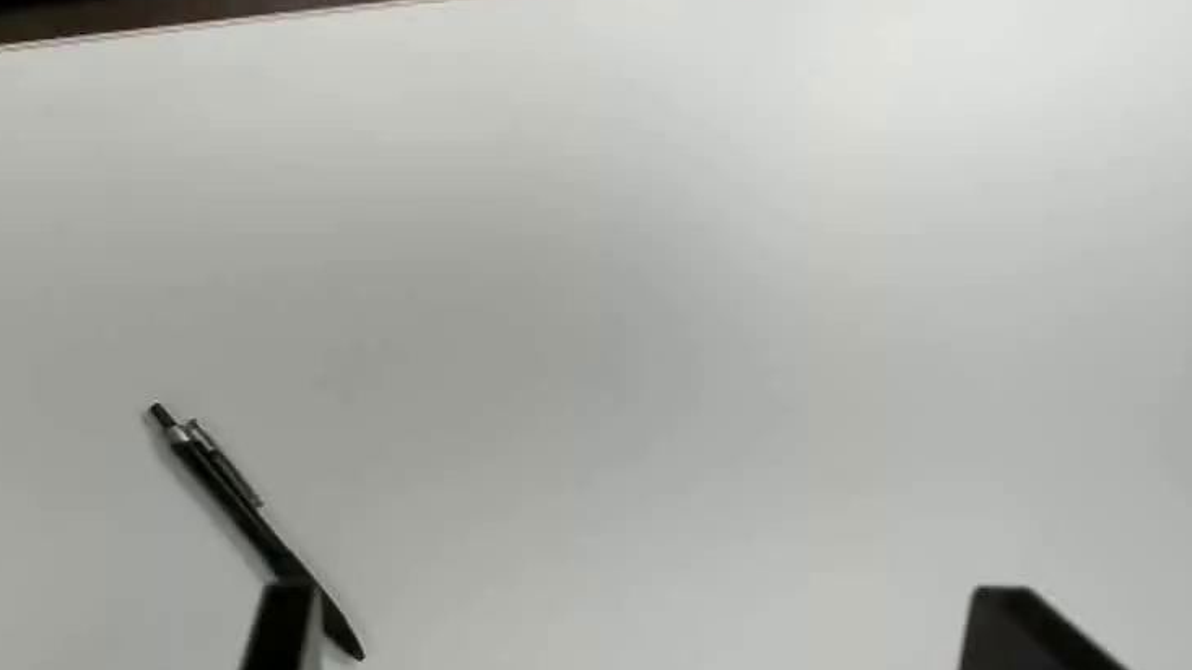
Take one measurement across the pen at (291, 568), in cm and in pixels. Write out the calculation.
Real size ≈ 13.6 cm
Edges: (160, 404), (363, 658)
Size in pixels = √((363 - 160)² + (658 - 404)²) = 325 px
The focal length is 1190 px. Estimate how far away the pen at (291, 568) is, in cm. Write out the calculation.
Distance = focal length · real size / size in pixels = 1190 · 13.6 / 325 = 49.8 cm
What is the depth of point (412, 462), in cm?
50.1
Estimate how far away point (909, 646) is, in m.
0.589
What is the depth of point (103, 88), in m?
0.443
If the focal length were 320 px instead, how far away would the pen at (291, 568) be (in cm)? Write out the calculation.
Distance = focal length · real size / size in pixels = 320 · 13.6 / 325 = 13.4 cm
